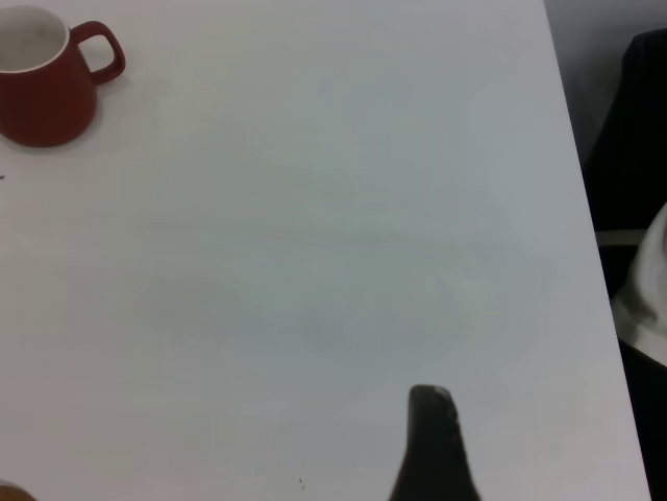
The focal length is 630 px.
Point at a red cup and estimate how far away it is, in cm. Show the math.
Location: (47, 80)
Edge pixels: (62, 21), (62, 143)
Apparent size = 143 - 21 = 122 px
Physical size: about 10.2 cm
Distance = focal length * physical size / apparent size = 630 * 10.2 / 122 = 52.7 cm
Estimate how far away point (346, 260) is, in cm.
53.2
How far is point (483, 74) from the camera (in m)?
0.655
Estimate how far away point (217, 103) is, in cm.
60.5
